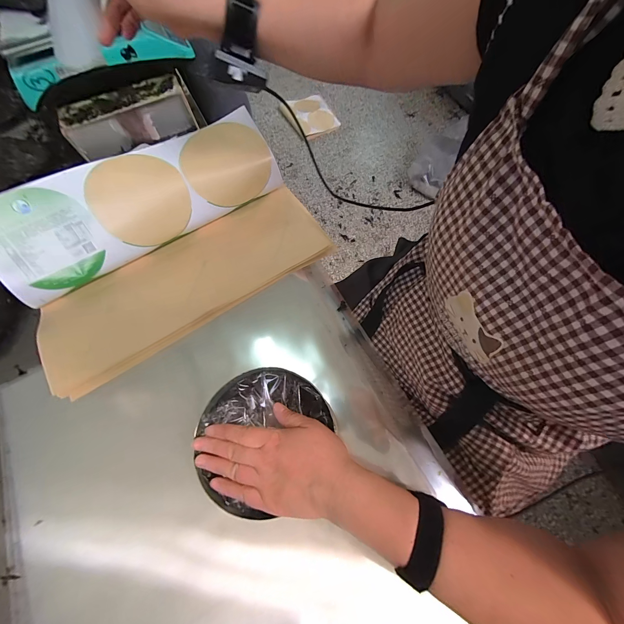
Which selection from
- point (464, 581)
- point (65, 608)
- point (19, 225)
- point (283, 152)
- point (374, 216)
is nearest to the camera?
point (464, 581)

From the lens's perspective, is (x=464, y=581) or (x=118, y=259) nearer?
(x=464, y=581)

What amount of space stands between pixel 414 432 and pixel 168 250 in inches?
20.46

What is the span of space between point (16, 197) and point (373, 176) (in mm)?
1330

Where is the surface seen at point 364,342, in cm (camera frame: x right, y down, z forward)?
(8.4, 5.0, 45.7)

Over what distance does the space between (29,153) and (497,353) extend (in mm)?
935

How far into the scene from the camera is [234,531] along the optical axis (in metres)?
0.353

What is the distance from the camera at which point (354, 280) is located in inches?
20.35

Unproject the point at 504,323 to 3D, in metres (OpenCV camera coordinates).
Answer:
(0.153, 0.010, 0.225)

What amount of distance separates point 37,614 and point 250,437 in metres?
0.317

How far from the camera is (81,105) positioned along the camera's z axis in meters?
0.584

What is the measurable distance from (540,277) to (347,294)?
0.319 metres

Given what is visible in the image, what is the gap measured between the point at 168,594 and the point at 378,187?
1.500m

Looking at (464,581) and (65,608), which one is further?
(65,608)

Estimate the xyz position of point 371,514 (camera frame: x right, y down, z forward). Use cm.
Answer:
(5.4, 18.5, 25.8)

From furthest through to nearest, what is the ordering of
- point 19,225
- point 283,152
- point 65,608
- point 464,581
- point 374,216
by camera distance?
1. point 283,152
2. point 374,216
3. point 19,225
4. point 65,608
5. point 464,581

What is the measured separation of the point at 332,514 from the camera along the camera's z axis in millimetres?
274

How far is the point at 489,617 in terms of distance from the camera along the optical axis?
0.697 feet

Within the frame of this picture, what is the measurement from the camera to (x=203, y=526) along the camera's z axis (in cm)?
35.9

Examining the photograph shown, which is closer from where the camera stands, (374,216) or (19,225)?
(19,225)

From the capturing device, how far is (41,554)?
1.145 ft

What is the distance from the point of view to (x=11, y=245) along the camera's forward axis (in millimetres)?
440

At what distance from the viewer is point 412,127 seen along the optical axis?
1.505 m
